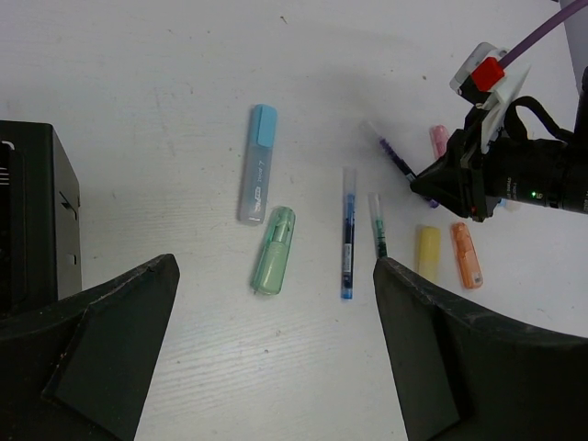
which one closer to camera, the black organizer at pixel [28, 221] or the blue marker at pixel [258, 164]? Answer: black organizer
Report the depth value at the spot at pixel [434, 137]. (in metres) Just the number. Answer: 0.464
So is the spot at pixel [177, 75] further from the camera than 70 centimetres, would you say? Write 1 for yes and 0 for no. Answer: 0
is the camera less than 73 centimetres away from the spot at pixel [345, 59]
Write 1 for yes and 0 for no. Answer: 1
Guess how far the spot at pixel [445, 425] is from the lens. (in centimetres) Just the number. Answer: 8.3
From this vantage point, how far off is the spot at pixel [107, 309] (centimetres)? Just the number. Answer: 9.5
